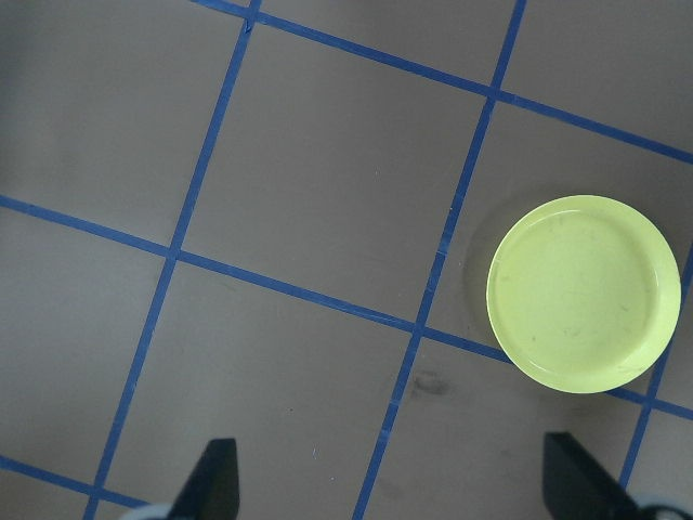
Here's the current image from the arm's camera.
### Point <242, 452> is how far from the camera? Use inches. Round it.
Roughly 19 inches.

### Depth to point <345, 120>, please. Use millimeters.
Roughly 475 millimeters.

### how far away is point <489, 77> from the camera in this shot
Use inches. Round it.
Roughly 19 inches.

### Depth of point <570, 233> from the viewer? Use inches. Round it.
Roughly 19 inches.

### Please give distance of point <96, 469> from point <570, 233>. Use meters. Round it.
Roughly 0.50 meters.

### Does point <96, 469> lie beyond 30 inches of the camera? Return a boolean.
False

